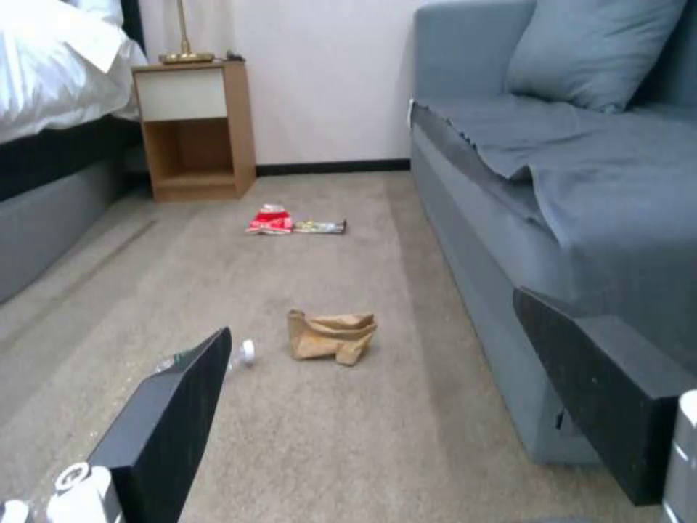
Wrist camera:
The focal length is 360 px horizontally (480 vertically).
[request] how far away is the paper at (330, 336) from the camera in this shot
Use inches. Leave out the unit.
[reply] 28.3
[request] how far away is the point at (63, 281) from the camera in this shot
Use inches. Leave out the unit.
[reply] 40.7
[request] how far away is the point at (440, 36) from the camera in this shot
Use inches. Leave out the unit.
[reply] 59.0
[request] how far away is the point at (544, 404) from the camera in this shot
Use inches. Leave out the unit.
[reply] 18.1
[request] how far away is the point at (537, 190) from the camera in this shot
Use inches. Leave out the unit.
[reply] 17.2
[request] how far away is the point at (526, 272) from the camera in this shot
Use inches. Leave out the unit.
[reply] 17.9
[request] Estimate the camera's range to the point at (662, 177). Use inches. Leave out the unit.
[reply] 17.8
